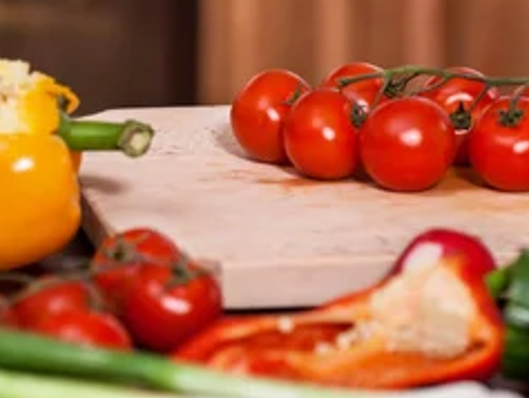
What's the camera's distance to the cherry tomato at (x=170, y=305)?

It's 3.7 feet away.

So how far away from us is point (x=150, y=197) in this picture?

Around 4.4 feet.

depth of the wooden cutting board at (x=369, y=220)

Its depth is about 4.3 feet.

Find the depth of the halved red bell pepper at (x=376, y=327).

It's about 3.6 feet away.

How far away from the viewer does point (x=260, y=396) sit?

Estimated at 3.4 feet.

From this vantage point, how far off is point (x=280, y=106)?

Looks like 4.7 feet.

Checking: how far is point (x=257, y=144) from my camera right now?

Maybe 4.7 feet.

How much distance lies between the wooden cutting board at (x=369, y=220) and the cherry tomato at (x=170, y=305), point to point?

The distance is about 0.6 feet.

